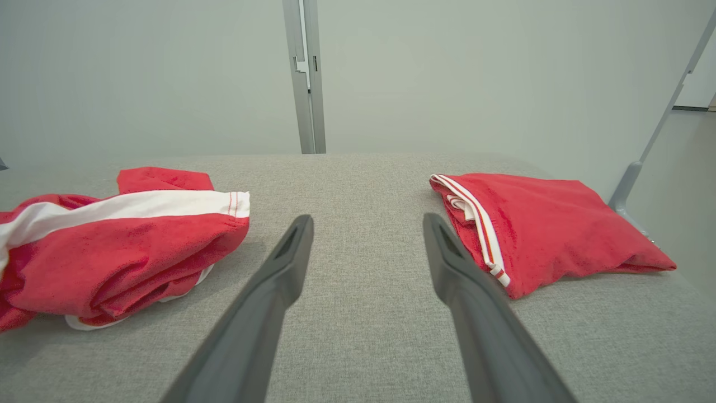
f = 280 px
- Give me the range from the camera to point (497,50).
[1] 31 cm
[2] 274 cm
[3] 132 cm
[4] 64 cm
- [4] 64 cm
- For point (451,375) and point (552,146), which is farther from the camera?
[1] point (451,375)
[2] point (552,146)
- [2] point (552,146)
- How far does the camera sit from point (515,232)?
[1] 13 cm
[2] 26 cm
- [2] 26 cm
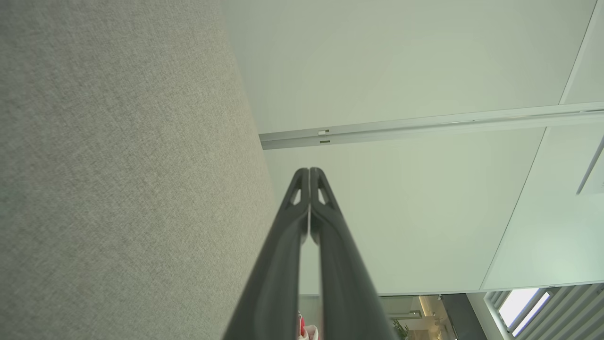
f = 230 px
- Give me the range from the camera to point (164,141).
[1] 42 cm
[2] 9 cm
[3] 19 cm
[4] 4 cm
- [3] 19 cm
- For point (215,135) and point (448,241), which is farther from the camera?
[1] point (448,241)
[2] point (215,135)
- [1] point (448,241)
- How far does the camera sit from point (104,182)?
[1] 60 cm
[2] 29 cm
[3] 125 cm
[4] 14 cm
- [4] 14 cm
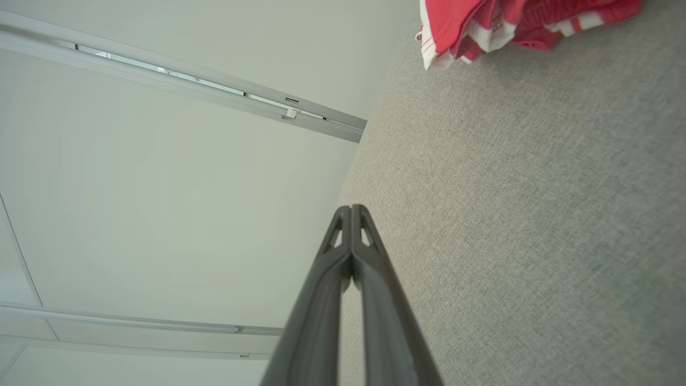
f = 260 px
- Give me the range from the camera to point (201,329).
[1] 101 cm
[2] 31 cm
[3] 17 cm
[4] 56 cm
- [1] 101 cm
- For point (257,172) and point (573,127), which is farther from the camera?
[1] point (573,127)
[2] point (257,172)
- [2] point (257,172)
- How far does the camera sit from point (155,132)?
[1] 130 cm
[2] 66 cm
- [2] 66 cm
